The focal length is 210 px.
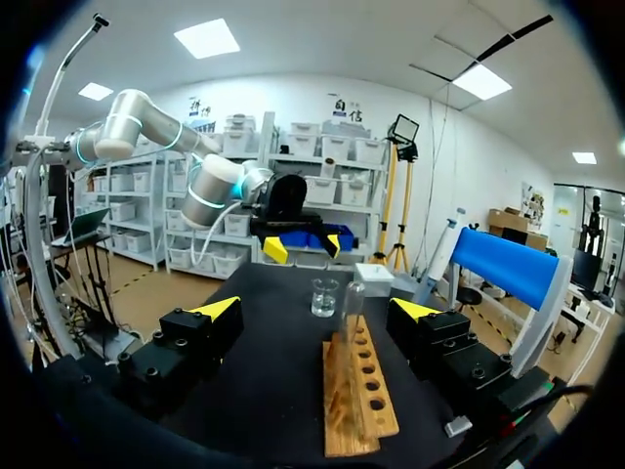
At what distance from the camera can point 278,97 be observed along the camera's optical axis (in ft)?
7.148

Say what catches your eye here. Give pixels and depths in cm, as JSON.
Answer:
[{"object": "tube", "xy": [352, 309], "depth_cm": 20.0}]

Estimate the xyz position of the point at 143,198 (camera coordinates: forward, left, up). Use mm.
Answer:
(2264, 2617, 459)

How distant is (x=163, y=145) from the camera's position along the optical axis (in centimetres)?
49.2

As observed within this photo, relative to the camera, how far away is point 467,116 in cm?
218.3

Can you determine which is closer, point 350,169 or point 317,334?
point 317,334

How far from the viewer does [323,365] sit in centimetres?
31.4

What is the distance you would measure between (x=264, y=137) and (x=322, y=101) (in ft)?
3.303

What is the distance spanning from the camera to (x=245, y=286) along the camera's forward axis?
1.948 feet

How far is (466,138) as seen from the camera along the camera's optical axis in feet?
7.378

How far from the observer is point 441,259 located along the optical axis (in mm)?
333

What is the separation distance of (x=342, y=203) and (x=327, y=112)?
4.020ft

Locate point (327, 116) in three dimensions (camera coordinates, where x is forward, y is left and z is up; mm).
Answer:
(2233, -133, 1361)

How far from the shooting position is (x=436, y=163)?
7.628 ft

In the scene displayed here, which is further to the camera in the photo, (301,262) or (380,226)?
(301,262)

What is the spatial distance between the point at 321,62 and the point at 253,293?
2.510 meters

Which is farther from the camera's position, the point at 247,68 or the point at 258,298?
the point at 247,68

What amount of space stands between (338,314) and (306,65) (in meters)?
2.653
